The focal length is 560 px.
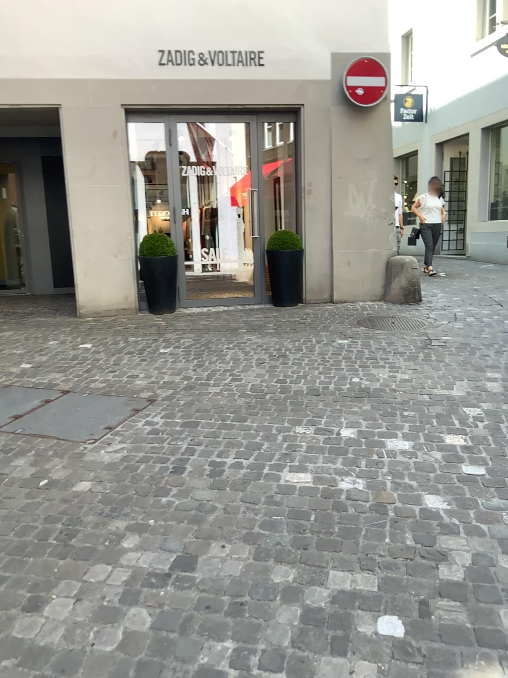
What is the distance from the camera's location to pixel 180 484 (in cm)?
267

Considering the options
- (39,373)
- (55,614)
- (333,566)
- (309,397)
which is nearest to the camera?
(55,614)

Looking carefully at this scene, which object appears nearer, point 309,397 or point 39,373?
point 309,397

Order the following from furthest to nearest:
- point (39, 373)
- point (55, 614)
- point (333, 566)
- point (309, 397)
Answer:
1. point (39, 373)
2. point (309, 397)
3. point (333, 566)
4. point (55, 614)

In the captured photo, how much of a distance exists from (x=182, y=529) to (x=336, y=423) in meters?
1.28

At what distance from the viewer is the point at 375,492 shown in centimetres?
254

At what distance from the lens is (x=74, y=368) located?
4484 mm

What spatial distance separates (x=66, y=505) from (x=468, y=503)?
177cm

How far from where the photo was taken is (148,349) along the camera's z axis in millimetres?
4898

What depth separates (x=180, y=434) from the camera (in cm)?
324

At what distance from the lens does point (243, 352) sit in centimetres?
474

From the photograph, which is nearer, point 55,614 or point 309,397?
point 55,614

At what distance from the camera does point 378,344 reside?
489cm

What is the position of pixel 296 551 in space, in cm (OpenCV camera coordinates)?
(16, 82, 215)

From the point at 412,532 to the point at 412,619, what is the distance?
0.48m

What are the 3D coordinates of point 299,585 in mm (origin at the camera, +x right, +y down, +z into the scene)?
(153, 863, 1961)

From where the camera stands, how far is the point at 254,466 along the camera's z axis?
2.83 m

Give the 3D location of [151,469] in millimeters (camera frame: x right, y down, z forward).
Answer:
(-525, 663, 2838)

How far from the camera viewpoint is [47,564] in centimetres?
213

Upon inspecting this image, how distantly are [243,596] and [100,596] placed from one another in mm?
492

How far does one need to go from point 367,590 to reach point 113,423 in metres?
1.98

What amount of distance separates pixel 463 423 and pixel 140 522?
6.25ft
